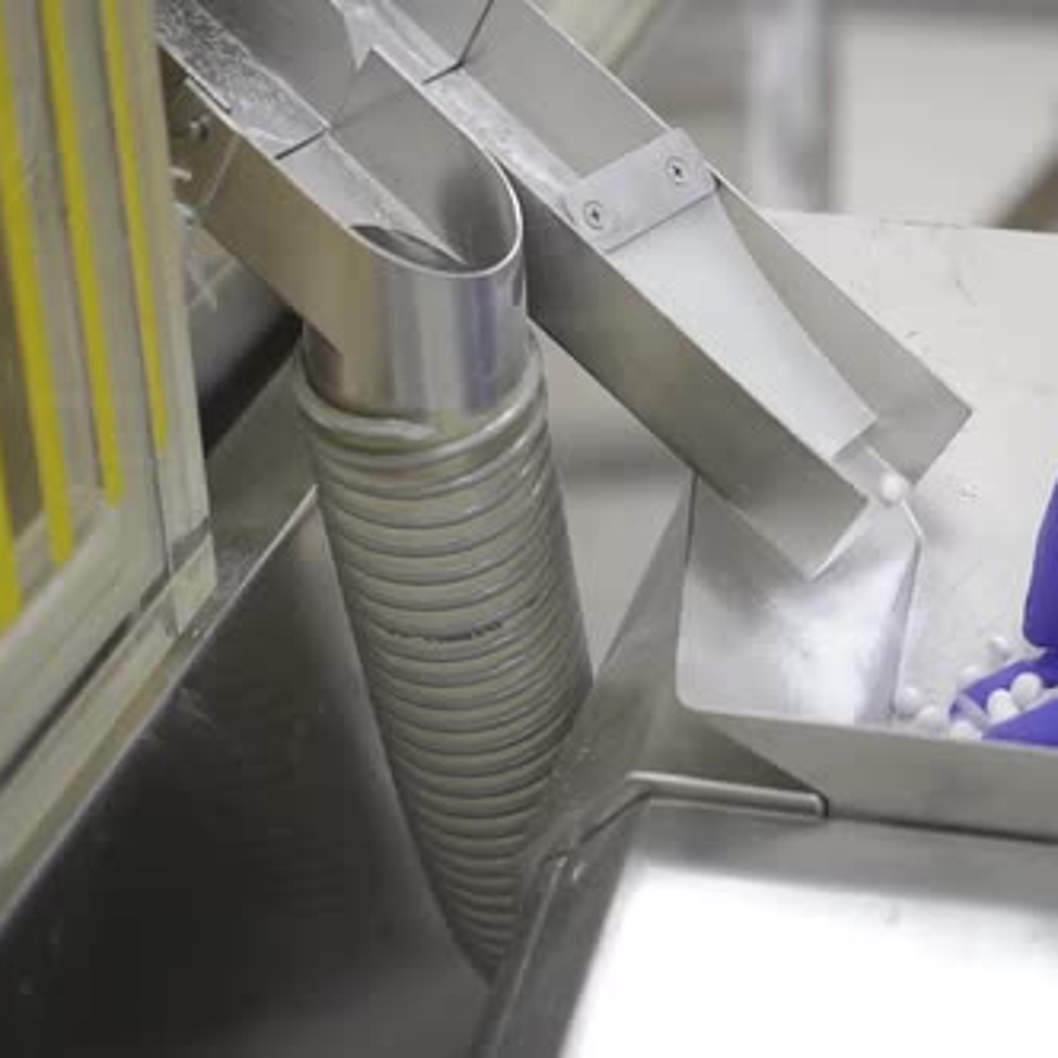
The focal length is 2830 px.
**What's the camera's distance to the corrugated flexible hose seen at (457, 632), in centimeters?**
About 94.4 centimeters

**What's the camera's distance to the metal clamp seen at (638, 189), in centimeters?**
About 96.1 centimeters

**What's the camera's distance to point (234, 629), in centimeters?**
About 97.7 centimeters

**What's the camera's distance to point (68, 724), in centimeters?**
About 87.7 centimeters

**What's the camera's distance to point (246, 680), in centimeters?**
About 99.4 centimeters

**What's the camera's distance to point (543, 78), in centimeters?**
About 97.8 centimeters

